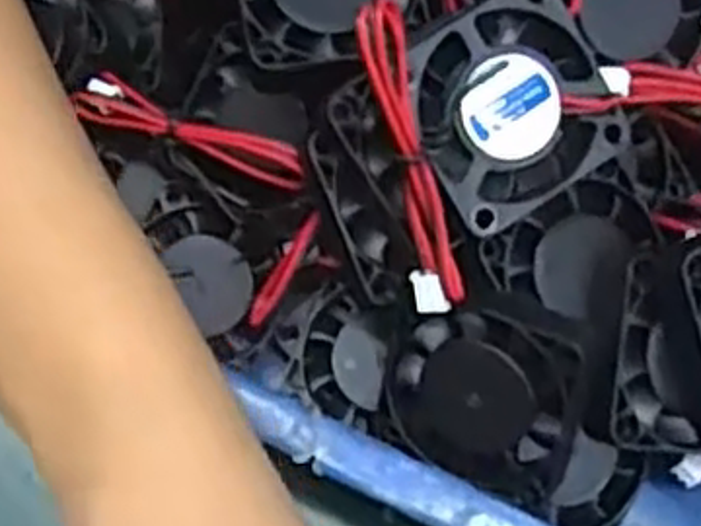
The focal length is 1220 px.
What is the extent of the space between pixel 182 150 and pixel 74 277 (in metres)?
0.071

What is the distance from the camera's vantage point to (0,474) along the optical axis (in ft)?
0.976

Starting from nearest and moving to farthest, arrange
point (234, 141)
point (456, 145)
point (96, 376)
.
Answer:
point (96, 376) < point (456, 145) < point (234, 141)

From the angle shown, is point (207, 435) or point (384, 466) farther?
point (384, 466)

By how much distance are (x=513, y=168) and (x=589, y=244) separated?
2.9cm

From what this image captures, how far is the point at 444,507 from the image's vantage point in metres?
0.251

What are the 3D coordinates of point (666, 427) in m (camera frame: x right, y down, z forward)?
(0.066, 0.035, 0.261)

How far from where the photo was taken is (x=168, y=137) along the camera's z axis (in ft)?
0.907

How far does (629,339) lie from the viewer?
0.253 m

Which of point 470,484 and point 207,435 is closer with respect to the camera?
point 207,435

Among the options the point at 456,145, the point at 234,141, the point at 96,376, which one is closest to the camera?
the point at 96,376

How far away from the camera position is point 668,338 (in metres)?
0.257

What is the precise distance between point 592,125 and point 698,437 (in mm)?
70

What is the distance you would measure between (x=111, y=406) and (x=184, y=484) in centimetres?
1.9

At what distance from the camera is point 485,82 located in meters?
0.240

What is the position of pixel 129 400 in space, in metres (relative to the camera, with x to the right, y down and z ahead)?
(-0.037, 0.023, 0.204)

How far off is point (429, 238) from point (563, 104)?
38 millimetres

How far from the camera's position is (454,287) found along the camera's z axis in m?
0.240

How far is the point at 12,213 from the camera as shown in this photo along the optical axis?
0.217 m

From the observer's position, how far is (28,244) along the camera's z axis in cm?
21.5

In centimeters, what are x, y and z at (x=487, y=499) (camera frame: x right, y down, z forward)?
(2.8, 4.8, 25.1)

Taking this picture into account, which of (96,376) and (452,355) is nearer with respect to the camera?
(96,376)

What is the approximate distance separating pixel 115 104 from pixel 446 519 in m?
0.120
